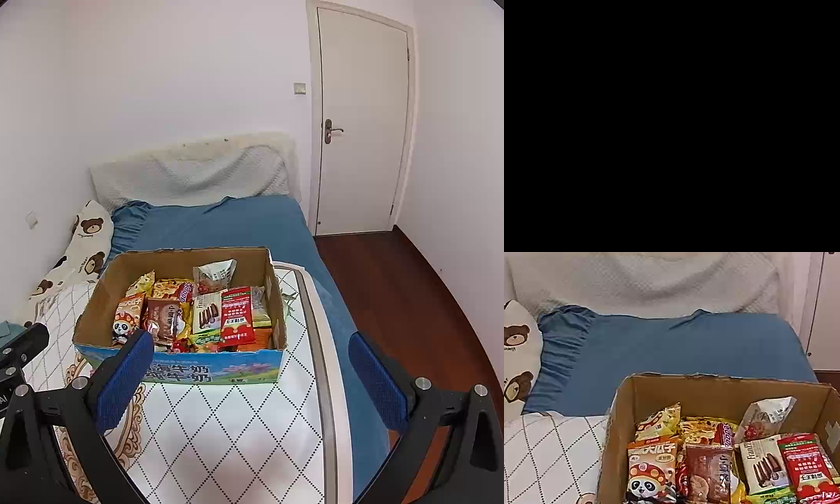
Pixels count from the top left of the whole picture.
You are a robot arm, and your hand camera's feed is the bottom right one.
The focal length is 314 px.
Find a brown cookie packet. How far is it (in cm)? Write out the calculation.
Position in the image: (709, 475)
Edges: (688, 476), (730, 478)
Size in the image = sqrt((730 - 688)^2 + (478 - 476)^2) = 42 px
Actual size ≈ 5.7 cm
Depth = focal length * actual size / size in the image = 314 * 5.7 / 42 = 42.6 cm
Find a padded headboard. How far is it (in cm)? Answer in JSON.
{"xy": [649, 278], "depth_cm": 153.4}
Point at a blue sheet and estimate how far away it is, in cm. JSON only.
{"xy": [685, 349], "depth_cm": 137.9}
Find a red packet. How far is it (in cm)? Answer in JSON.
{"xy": [813, 475], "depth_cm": 38.9}
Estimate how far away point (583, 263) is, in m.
1.49
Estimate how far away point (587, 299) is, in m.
1.60
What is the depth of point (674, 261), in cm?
148.9
